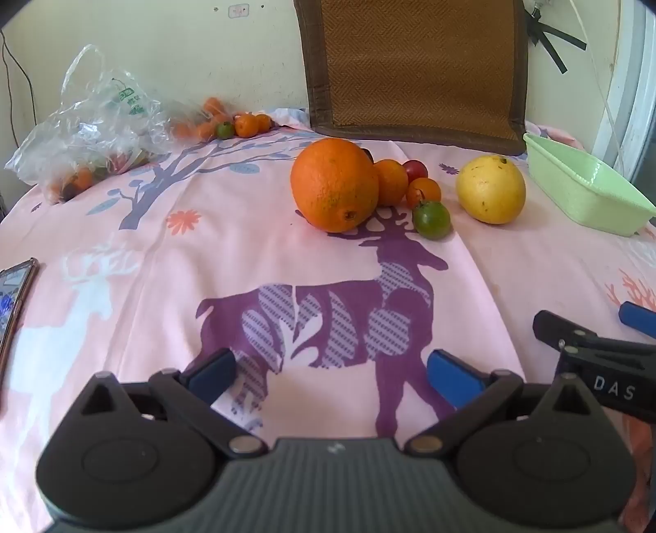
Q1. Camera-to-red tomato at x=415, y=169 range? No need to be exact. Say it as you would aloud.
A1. twenty-six centimetres

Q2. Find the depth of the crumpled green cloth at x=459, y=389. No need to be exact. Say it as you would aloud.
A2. not in the image

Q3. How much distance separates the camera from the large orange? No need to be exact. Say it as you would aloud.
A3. eighteen centimetres

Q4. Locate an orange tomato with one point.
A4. x=392, y=183

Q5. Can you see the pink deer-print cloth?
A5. yes

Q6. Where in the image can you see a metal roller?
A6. can't see any metal roller

